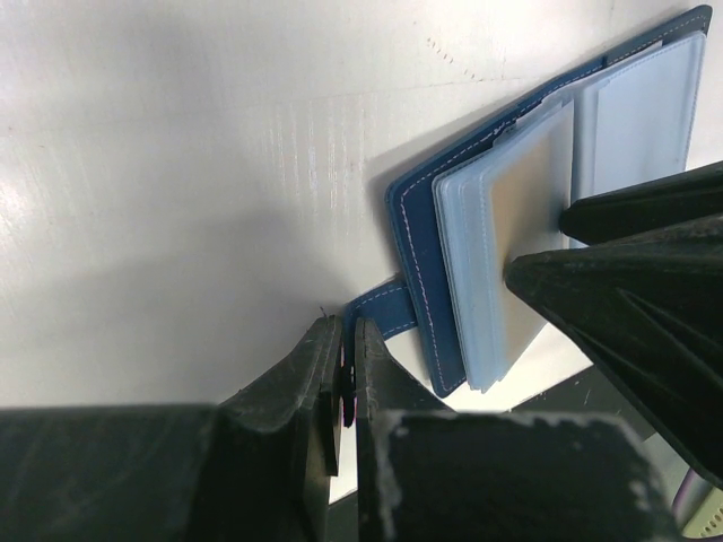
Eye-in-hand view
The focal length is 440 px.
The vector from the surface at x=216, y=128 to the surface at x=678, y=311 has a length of 12.3cm.
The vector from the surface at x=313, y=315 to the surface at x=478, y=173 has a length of 6.8cm.
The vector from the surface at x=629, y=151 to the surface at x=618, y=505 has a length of 18.4cm.
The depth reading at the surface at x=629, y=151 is 17.6cm.
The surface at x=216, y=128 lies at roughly 10.7cm from the camera.
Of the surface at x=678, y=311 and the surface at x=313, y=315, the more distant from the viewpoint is the surface at x=313, y=315.
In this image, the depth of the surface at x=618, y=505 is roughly 2.9cm.
